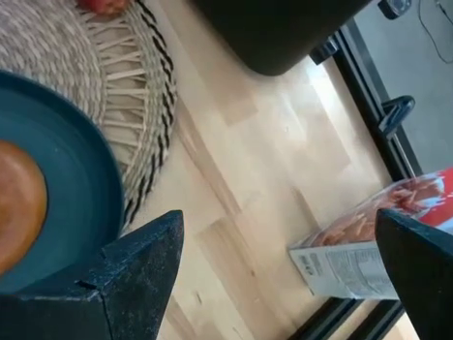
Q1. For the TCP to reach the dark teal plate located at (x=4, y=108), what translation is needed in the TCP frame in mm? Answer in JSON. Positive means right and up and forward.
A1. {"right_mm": -203, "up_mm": 18, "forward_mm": 142}

